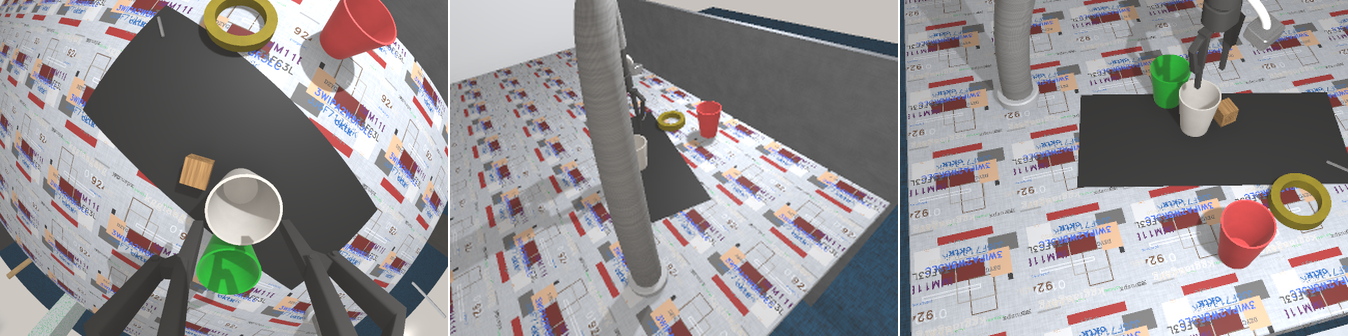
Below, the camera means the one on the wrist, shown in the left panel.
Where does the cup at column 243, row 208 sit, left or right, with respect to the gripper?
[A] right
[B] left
A
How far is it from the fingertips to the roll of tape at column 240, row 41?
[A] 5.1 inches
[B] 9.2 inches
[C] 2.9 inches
B
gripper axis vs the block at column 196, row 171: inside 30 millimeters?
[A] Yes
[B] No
B
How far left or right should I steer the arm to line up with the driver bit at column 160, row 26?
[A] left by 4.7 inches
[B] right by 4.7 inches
A
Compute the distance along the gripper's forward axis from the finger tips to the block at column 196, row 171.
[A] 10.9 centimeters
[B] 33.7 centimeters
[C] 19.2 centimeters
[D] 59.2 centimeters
A
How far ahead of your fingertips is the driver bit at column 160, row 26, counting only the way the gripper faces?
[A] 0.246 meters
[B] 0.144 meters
B
